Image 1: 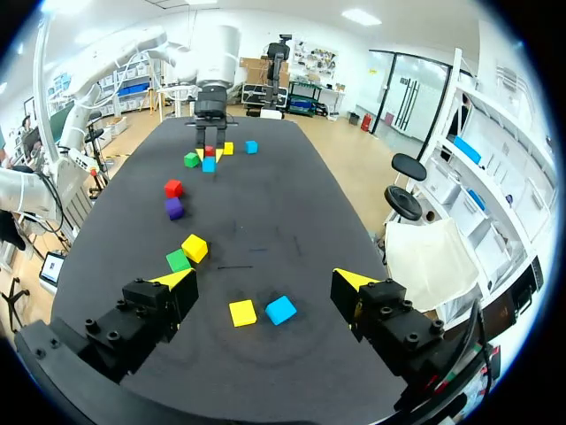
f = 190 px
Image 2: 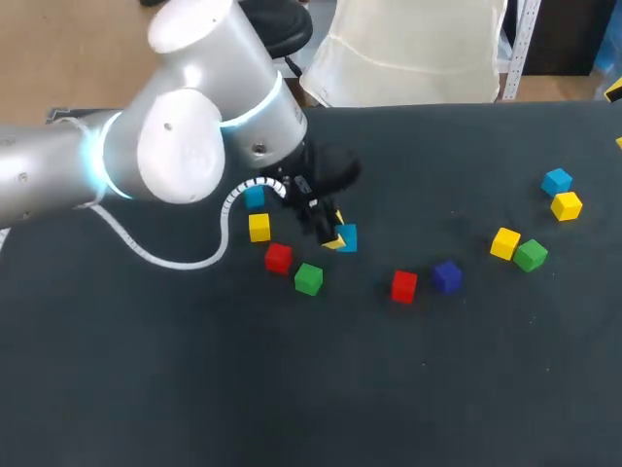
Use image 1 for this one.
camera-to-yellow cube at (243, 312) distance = 215 millimeters
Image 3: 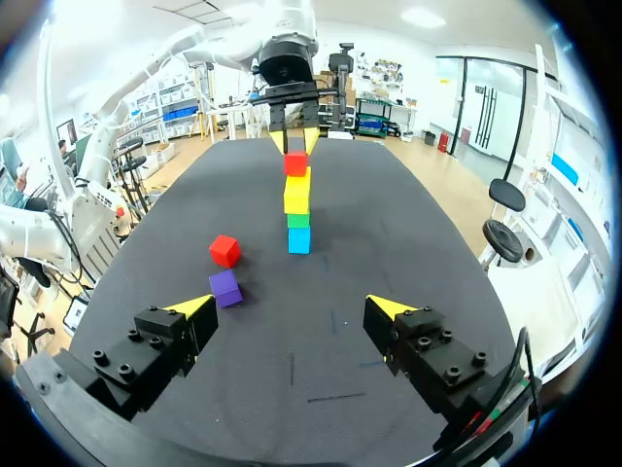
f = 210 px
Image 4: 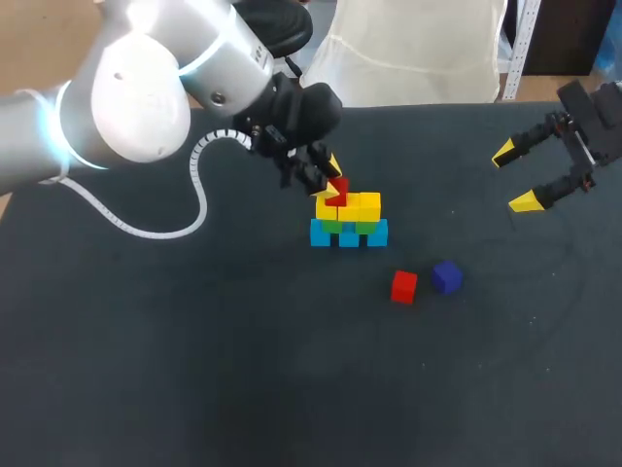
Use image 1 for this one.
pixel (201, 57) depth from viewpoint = 323 millimeters
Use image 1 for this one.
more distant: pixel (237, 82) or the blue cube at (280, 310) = pixel (237, 82)
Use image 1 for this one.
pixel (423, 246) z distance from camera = 816 millimeters
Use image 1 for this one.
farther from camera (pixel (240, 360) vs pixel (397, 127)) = pixel (397, 127)
